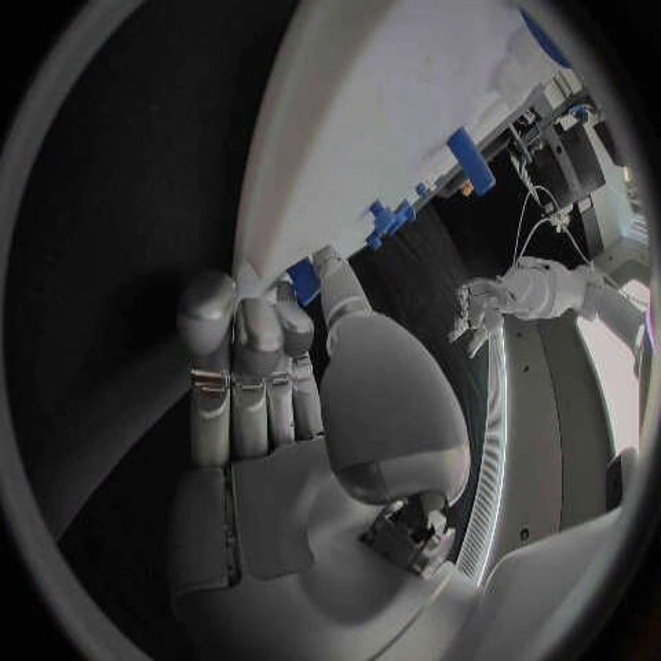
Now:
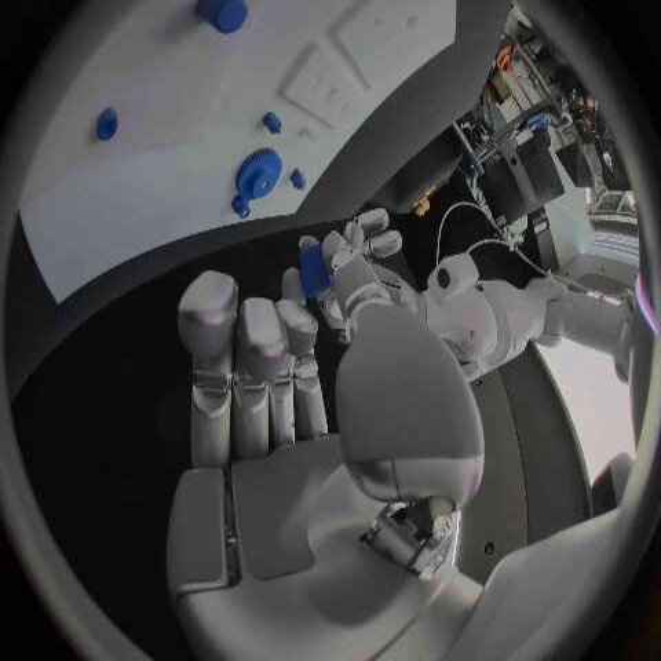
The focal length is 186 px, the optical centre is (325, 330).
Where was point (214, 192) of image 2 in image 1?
[356, 241]
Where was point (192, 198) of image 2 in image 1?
[344, 250]
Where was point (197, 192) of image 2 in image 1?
[349, 245]
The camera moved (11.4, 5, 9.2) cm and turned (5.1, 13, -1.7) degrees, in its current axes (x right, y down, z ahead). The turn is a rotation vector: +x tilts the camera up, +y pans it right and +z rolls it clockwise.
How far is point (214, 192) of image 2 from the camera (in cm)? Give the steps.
In image 1: (356, 241)
Lens distortion: too large to triangulate
Depth ≈ 16.6 cm
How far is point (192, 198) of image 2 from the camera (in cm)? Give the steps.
In image 1: (344, 250)
Lens distortion: too large to triangulate
Depth ≈ 14.8 cm
